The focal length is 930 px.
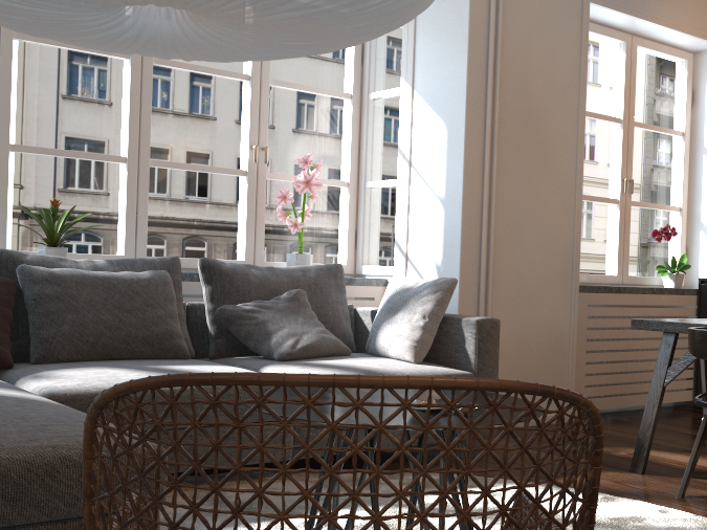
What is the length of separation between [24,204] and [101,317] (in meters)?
51.8

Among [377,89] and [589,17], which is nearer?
[589,17]

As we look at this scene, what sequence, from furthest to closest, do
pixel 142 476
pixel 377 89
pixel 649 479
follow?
pixel 377 89 > pixel 649 479 > pixel 142 476

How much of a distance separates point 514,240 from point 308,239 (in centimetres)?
4926

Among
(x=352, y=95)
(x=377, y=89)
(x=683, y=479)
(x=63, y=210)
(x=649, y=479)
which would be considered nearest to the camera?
(x=683, y=479)

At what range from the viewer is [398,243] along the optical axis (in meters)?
5.31

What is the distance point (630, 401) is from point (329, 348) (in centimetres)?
239

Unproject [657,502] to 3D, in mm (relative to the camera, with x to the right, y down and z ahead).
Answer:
(1164, 910, 3464)

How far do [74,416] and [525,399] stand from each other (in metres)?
1.67

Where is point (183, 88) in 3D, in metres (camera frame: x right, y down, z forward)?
(-9.62, -10.05, 53.86)

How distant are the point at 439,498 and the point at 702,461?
141 inches

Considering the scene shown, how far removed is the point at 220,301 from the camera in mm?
4391

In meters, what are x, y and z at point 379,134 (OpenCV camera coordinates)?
(0.92, -4.52, 32.23)

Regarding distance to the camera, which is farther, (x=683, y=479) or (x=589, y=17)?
(x=589, y=17)

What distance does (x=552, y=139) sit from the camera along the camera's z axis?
5.28 m

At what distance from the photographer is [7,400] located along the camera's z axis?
2.70 m

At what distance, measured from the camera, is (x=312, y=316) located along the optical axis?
4462mm

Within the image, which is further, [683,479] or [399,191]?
[399,191]

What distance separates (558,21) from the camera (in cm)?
529

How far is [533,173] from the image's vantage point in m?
5.19

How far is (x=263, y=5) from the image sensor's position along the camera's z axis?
220cm

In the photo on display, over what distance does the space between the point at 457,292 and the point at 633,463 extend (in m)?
1.34

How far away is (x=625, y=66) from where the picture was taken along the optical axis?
6006 millimetres
